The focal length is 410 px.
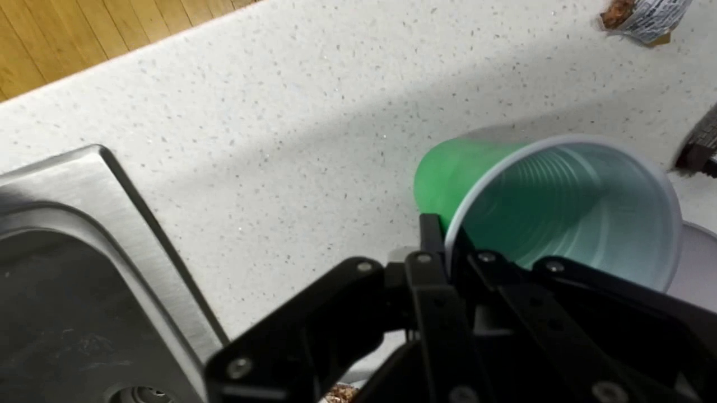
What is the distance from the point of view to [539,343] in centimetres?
8.5

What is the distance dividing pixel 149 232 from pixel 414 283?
0.807ft

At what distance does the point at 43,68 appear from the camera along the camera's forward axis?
107.9 centimetres

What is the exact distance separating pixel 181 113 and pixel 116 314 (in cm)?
20.2

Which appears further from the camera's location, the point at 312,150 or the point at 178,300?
the point at 178,300

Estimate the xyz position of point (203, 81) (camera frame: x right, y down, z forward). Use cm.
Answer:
(-10.2, -7.7, 26.3)

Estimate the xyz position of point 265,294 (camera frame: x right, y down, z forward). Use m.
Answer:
(-0.075, 0.072, 0.319)

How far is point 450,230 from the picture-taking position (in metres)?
0.15

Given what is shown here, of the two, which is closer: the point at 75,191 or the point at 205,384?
the point at 205,384

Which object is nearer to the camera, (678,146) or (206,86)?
(206,86)

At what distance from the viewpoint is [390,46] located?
262 mm

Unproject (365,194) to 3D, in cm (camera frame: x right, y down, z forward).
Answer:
(0.3, -0.5, 29.5)

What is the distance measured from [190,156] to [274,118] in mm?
63

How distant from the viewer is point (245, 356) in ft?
0.29

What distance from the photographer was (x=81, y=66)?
3.566 ft

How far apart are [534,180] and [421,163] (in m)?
0.08

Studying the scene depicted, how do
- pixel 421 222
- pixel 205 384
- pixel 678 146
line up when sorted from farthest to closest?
pixel 678 146 → pixel 421 222 → pixel 205 384

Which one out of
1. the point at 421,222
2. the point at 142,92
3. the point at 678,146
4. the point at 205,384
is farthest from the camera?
the point at 678,146

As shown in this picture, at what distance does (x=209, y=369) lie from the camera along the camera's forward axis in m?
0.08

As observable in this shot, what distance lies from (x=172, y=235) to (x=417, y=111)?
196 mm

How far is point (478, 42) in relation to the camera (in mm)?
264

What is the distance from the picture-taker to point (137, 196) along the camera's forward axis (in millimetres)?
287

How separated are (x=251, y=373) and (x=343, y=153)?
21.1 cm
